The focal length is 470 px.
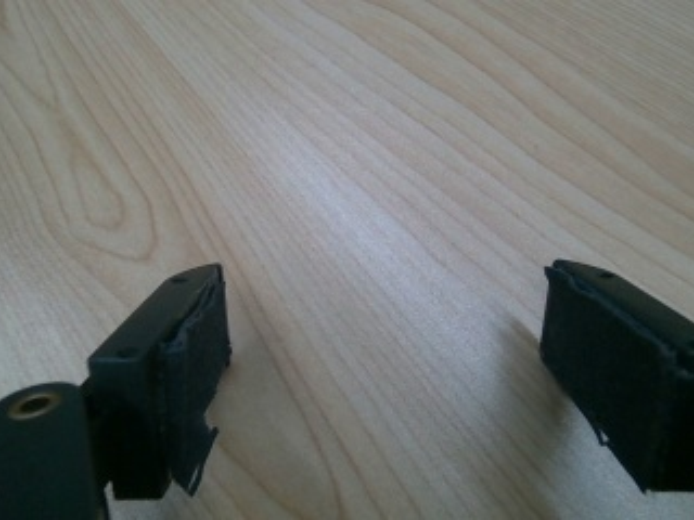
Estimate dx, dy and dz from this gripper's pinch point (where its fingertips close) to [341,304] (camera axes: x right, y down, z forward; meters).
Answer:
(-0.010, 0.005, 0.005)

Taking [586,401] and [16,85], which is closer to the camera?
[586,401]

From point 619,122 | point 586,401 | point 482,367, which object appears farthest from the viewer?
point 619,122

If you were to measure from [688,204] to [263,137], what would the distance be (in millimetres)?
125

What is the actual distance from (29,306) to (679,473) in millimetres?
135

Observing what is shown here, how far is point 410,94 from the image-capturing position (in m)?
0.15

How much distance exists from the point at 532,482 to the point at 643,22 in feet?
0.55

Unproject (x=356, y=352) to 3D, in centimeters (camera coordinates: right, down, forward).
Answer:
(0.2, 2.2, 11.1)

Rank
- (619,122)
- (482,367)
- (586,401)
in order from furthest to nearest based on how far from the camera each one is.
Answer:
1. (619,122)
2. (482,367)
3. (586,401)

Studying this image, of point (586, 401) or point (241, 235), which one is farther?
point (241, 235)

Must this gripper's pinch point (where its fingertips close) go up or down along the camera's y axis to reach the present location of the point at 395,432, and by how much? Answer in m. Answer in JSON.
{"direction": "down", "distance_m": 0.031}

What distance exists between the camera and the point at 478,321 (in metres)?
0.12

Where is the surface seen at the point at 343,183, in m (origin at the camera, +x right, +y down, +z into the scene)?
(-0.001, -0.022, 0.136)

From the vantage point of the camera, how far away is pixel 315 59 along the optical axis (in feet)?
0.53

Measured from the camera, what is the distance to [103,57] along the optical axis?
0.16 m

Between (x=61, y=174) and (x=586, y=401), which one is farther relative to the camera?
(x=61, y=174)

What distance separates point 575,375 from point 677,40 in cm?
15.2

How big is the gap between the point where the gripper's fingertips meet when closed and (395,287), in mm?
9

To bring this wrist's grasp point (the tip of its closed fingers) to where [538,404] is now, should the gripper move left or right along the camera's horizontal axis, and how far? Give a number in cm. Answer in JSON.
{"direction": "right", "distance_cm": 3.5}

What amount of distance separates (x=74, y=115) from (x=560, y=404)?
6.32 inches

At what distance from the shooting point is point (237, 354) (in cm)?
11.2

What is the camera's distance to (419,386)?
10.8cm

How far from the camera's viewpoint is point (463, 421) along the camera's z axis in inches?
4.13

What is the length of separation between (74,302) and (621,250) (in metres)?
0.14

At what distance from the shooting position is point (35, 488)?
0.157 feet

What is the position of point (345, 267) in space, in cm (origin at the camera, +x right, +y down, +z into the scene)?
(0.0, 0.2, 12.3)

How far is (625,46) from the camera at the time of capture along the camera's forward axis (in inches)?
6.47
